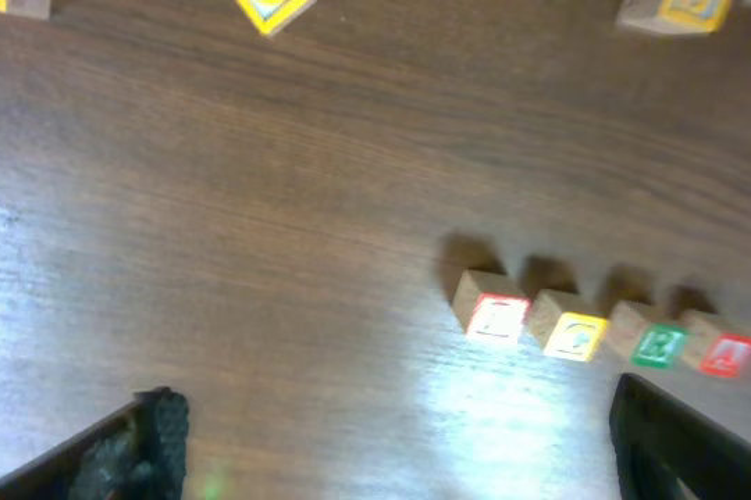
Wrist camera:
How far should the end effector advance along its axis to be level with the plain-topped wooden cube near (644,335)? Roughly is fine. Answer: 6 in.
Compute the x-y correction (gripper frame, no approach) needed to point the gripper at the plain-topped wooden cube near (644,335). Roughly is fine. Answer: Right by 6 in / down by 4 in.
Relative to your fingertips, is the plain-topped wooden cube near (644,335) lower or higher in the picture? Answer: Higher.
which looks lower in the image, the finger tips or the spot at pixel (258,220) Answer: The finger tips.
